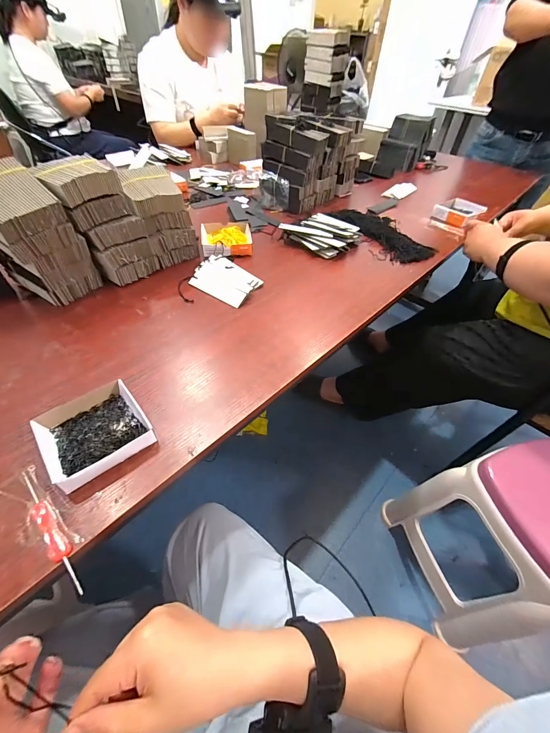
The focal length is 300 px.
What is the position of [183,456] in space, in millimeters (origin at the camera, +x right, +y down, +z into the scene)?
(-108, 106, 353)

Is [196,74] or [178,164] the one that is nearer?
[178,164]

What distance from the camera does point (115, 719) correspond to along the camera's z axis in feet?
0.614

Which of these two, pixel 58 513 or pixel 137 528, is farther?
pixel 137 528

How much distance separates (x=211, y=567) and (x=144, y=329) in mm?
390

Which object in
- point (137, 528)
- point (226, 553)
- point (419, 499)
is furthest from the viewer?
point (419, 499)

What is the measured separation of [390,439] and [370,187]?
969 mm

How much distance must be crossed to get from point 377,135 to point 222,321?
46.68 inches

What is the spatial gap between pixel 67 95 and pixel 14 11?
1.286 feet

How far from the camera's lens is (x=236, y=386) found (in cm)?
42.2

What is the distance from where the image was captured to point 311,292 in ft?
1.941

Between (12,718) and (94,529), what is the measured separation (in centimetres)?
12.2

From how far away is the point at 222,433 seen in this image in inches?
14.76

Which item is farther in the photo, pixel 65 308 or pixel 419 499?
pixel 419 499

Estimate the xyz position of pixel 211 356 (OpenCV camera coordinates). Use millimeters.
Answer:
(-96, -15, 455)

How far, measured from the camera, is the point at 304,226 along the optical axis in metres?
0.731

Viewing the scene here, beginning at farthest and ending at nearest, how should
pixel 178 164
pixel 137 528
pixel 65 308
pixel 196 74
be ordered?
pixel 196 74 > pixel 178 164 > pixel 137 528 > pixel 65 308

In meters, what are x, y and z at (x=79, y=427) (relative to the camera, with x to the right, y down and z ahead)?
(-0.238, 0.074, 0.364)

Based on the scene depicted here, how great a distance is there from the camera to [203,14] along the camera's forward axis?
1186 mm

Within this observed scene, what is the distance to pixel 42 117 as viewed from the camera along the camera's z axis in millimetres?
1841

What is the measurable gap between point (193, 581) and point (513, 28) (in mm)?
1914

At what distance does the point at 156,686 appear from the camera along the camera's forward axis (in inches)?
7.34

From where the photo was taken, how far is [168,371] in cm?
43.6
